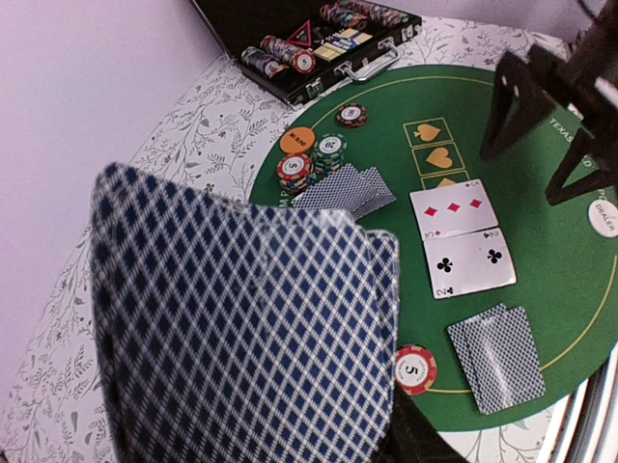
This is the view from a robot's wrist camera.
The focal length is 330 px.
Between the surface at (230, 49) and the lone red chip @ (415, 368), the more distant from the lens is the surface at (230, 49).
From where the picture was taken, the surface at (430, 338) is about 27.1 cm away.
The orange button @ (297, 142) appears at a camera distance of 43.0 cm.
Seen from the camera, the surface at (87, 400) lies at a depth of 33.3 cm.
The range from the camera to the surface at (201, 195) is 5.6 cm.
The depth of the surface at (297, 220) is 6.7 cm.
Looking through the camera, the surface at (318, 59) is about 49.8 cm away.
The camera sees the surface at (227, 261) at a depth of 5.6 cm.
